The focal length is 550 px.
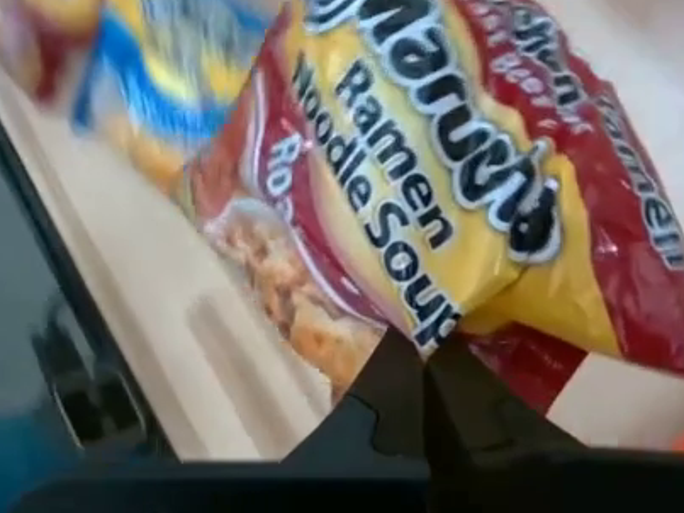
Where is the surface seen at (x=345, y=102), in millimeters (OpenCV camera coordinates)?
(1, -28, 102)

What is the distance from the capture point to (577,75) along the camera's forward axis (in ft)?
0.334

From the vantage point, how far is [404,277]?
0.094 m

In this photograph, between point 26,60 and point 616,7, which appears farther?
point 26,60

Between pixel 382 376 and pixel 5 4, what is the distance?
1.169ft

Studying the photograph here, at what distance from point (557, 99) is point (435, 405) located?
5.8cm

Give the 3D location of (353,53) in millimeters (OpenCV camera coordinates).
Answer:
(2, -38, 102)

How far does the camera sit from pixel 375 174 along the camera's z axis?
97 millimetres

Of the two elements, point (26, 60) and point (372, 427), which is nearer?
point (372, 427)

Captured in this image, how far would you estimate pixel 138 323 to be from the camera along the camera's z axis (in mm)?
342

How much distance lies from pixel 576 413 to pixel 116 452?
237 mm

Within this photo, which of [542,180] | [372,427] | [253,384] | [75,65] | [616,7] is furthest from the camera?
[75,65]

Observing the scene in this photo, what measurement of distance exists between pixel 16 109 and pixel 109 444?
24.7 centimetres

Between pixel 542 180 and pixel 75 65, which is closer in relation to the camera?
pixel 542 180

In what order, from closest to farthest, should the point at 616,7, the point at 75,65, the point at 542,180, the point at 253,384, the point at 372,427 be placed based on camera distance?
1. the point at 372,427
2. the point at 542,180
3. the point at 616,7
4. the point at 253,384
5. the point at 75,65

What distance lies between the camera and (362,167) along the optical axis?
0.326 feet

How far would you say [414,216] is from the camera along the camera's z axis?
0.093m

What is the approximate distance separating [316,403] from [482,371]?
218 millimetres

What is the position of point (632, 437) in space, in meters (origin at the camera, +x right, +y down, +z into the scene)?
(0.120, 0.075, 0.223)

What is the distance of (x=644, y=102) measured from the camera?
220mm

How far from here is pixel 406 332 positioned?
95 millimetres

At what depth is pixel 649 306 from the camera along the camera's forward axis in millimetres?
92

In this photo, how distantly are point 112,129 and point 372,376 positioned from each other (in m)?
0.263
